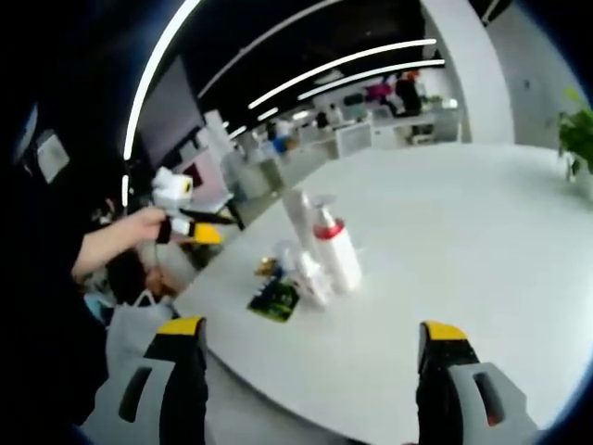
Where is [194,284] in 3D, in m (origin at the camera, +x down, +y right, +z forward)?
(0.169, -0.375, 0.554)

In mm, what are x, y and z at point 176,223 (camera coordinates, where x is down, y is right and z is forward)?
(-15, -218, 273)

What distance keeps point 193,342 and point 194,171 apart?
2.978 ft

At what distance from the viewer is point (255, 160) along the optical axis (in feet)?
10.923

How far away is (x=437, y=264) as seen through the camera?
282 millimetres

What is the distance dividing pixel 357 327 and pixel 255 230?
21.32 inches

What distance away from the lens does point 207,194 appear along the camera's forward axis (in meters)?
0.805

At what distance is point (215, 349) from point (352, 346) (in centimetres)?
25.8

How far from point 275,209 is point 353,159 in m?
0.554

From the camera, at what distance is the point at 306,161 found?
9.137 ft

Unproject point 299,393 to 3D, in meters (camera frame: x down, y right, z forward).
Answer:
(0.211, -0.011, 0.195)

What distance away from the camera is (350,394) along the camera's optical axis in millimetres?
174

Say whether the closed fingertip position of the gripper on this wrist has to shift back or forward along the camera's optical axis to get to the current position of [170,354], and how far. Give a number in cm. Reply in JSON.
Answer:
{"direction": "back", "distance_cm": 6.9}

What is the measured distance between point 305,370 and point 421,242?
30.6 cm

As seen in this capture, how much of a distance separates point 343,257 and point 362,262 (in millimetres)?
106

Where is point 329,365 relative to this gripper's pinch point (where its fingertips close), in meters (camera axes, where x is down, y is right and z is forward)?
(0.123, 0.017, 0.092)

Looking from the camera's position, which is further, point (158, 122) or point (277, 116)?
point (277, 116)

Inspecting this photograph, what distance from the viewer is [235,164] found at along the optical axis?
3607mm

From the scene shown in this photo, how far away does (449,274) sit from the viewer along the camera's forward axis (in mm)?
254

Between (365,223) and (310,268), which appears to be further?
(365,223)

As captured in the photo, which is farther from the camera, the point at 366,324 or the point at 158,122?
the point at 158,122

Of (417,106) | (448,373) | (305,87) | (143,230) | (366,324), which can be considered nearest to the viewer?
(448,373)

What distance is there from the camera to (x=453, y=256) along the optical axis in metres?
0.277

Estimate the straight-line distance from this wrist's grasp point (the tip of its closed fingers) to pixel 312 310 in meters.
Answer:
0.203

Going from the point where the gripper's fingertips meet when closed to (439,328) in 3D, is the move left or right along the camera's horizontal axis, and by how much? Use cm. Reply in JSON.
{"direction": "right", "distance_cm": 5.6}

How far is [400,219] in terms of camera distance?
1.413 ft

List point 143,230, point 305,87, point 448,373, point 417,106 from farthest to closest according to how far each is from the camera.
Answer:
point 305,87 → point 417,106 → point 143,230 → point 448,373
